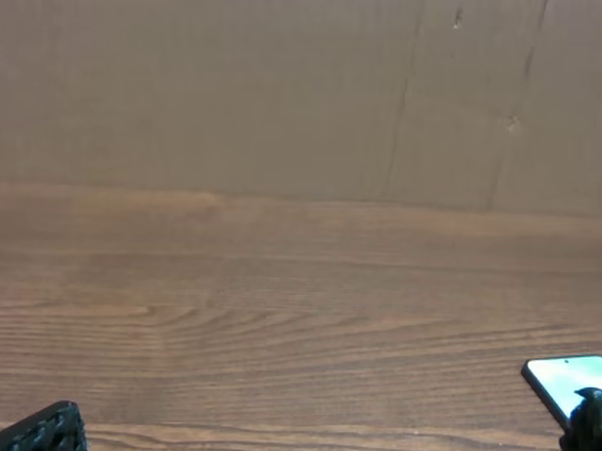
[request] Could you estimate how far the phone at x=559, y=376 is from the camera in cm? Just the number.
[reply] 35.2
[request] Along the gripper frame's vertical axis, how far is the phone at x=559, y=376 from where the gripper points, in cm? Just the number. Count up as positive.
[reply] -16.1
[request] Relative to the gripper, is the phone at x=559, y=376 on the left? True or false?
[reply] false
